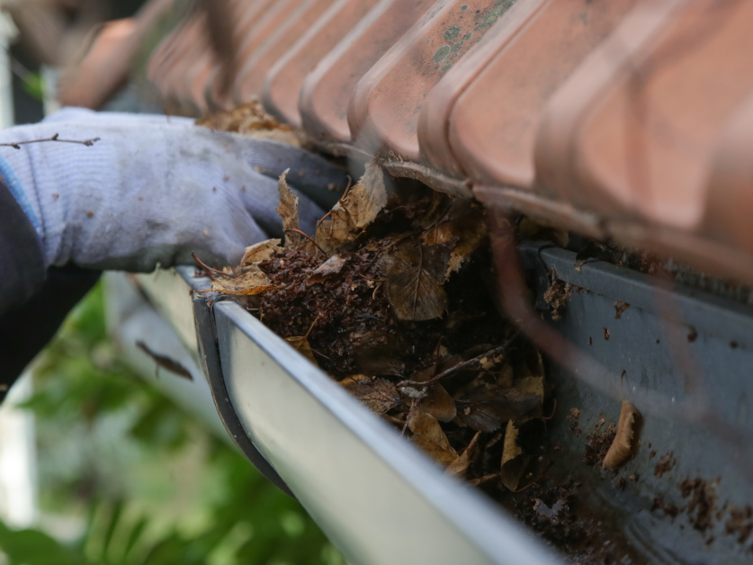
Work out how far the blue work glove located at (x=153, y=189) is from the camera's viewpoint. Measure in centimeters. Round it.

54 centimeters

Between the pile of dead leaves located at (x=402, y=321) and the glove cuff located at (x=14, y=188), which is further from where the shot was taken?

the glove cuff

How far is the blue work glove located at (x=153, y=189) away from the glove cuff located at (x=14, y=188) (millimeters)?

76 millimeters

